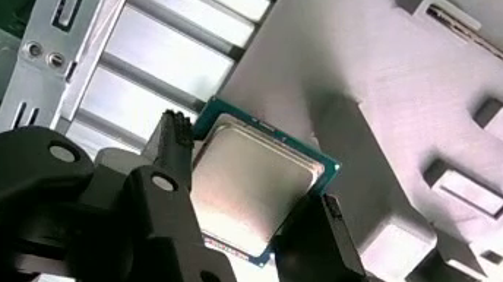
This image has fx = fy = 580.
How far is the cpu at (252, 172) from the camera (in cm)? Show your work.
Physical size ≈ 3.2 cm
Edges: (217, 240), (275, 130)
Size in the image = √((275 − 217)² + (240 − 130)²) = 124 px
Depth = focal length × physical size ÷ size in the image = 580 × 3.2 ÷ 124 = 15.0 cm
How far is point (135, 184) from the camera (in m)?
0.112
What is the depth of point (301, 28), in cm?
32.6
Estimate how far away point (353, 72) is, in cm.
33.9
